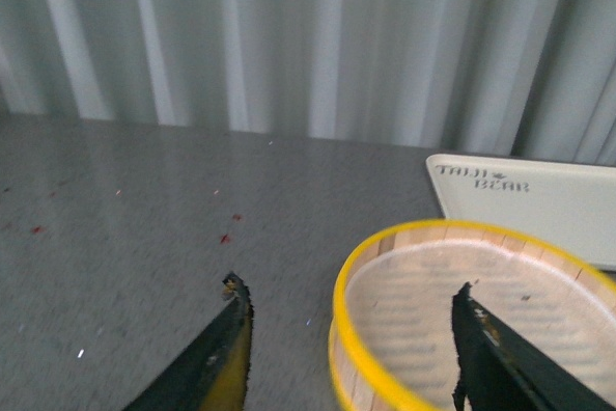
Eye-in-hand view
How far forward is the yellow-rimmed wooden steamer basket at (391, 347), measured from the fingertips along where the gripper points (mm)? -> 141
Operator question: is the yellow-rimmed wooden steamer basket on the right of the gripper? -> Yep
